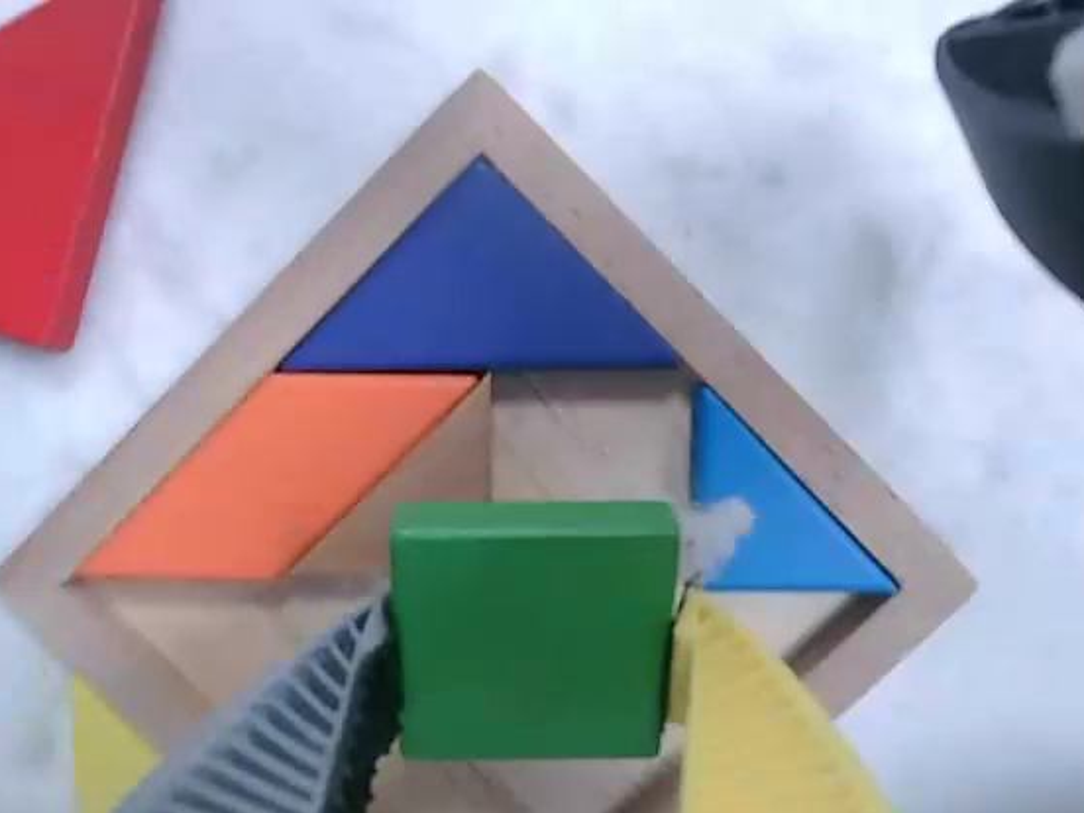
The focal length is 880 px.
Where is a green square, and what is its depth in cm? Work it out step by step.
Location: (533, 607)
Edges: (397, 631), (670, 631)
Apparent size = 670 - 397 = 273 px
True size ≈ 3.6 cm
Distance from the camera = focal length × true size / apparent size = 880 × 3.6 / 273 = 11.6 cm
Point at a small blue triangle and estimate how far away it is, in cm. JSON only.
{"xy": [800, 548], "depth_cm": 15.5}
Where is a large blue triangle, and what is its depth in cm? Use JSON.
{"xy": [480, 289], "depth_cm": 15.1}
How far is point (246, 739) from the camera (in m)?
0.095
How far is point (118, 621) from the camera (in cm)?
16.4
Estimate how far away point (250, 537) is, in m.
0.156
